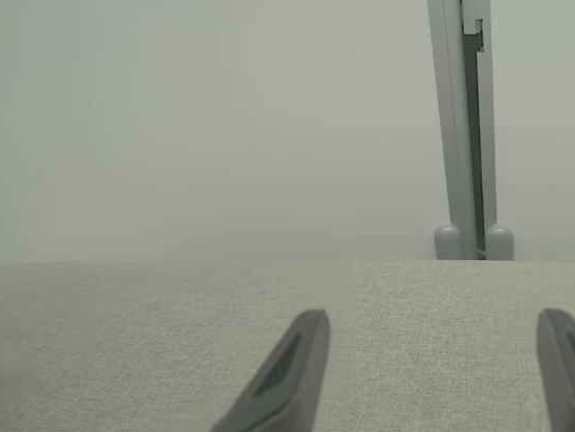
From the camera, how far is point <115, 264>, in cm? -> approximately 54.5 cm
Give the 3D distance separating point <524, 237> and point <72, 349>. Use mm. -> approximately 543 mm
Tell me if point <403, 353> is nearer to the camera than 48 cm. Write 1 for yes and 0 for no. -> 1
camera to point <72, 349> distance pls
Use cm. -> approximately 39.1 cm
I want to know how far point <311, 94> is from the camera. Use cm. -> approximately 71.5 cm
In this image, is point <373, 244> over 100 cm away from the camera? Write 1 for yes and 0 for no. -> 0
